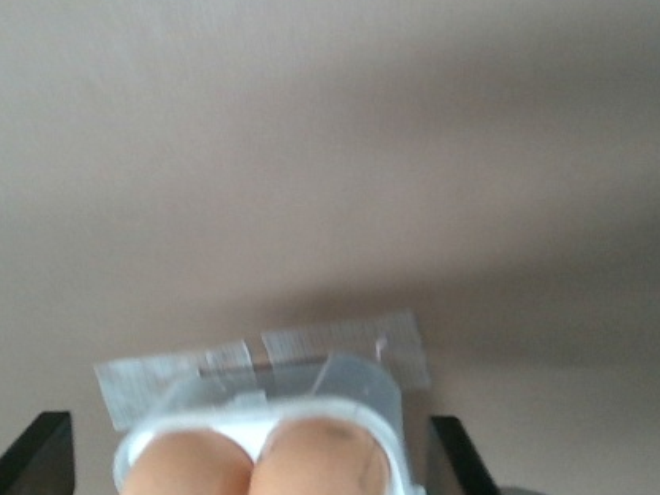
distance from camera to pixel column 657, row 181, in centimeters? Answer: 19.0 cm.
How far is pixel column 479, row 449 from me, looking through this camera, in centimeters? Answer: 23.2 cm.
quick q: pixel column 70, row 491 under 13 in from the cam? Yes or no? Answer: Yes.
